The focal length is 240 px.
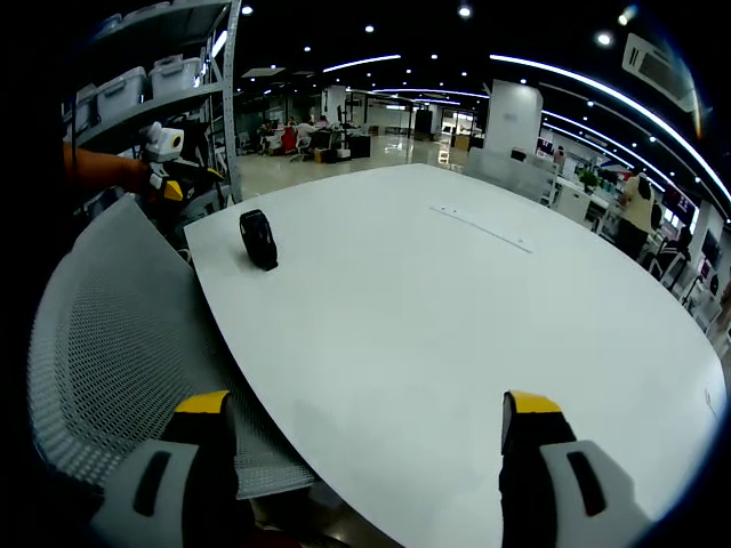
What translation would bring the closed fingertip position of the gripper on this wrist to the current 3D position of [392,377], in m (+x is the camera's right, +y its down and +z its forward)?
(0.021, 0.040, 0.119)

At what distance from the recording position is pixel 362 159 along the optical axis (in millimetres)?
4832

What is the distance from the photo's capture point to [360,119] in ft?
18.717

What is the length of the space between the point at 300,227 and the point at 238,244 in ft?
0.471

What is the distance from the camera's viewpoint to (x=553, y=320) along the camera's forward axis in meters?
0.309

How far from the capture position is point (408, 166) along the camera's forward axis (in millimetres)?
1106

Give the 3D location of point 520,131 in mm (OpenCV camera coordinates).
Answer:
(3676, -3665, 4165)

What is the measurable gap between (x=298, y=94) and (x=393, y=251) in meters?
7.518

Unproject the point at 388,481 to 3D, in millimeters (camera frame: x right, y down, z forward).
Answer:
(17, 172, 156)

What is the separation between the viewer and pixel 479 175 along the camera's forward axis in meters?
1.075

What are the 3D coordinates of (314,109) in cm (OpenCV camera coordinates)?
(-159.2, -509.1, 563.2)

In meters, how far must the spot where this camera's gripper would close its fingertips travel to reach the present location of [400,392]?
0.120

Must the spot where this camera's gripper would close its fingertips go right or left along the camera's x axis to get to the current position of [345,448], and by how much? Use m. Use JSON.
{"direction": "left", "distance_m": 0.025}

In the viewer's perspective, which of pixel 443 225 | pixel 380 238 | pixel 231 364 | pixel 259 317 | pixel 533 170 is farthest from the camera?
pixel 533 170

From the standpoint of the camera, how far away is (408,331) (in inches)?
11.63

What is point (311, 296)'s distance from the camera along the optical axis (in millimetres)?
339

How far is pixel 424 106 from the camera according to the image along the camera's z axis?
5.454 meters

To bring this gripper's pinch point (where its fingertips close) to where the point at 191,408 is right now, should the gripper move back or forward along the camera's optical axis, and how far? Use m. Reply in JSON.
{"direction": "back", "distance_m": 0.052}

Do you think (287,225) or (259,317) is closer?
(259,317)

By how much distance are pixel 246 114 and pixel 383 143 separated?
13.289ft

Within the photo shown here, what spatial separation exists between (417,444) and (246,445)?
155 millimetres

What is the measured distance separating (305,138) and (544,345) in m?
5.810

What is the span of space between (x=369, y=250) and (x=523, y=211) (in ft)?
2.140

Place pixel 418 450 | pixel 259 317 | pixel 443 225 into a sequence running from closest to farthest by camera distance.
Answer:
pixel 418 450
pixel 259 317
pixel 443 225

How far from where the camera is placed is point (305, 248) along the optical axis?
441 mm

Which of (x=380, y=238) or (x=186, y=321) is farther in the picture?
(x=380, y=238)

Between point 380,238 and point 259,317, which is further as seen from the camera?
point 380,238
